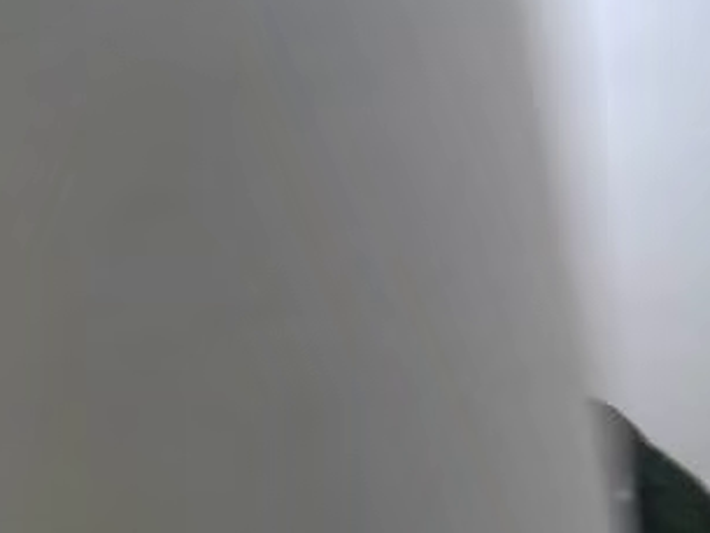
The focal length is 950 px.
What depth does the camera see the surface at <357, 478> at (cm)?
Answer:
About 5.3 cm
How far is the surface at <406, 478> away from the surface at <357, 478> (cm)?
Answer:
About 0.3 cm
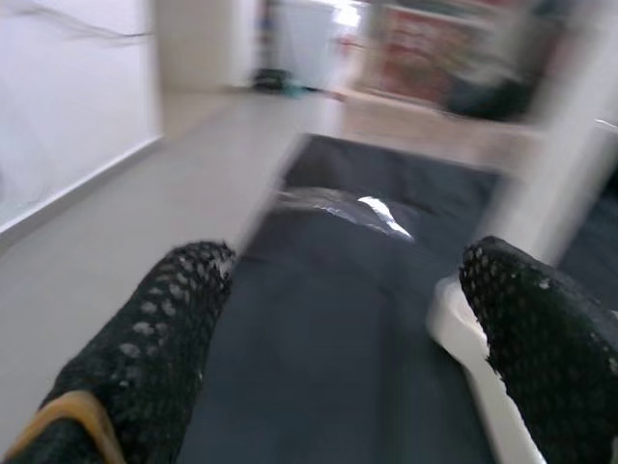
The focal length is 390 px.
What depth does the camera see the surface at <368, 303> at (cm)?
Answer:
About 30.5 cm
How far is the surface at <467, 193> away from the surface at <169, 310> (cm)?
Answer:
About 49.0 cm
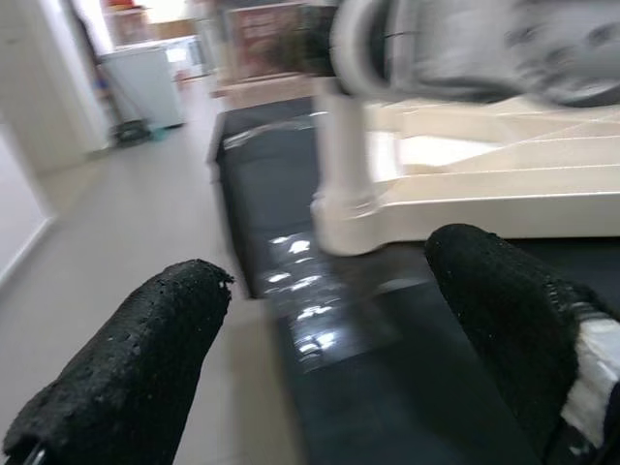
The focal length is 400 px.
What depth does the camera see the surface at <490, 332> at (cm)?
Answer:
About 7.8 cm
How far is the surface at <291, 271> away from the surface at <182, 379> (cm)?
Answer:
About 23.5 cm
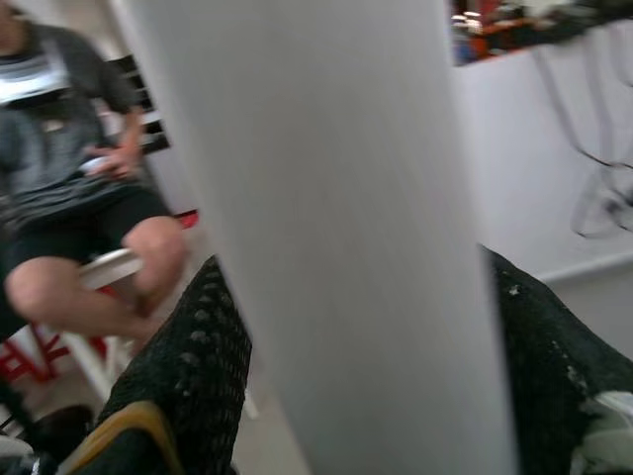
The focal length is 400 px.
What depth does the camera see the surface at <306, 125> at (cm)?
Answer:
About 6.3 cm
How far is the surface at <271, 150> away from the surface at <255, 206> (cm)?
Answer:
About 1.0 cm
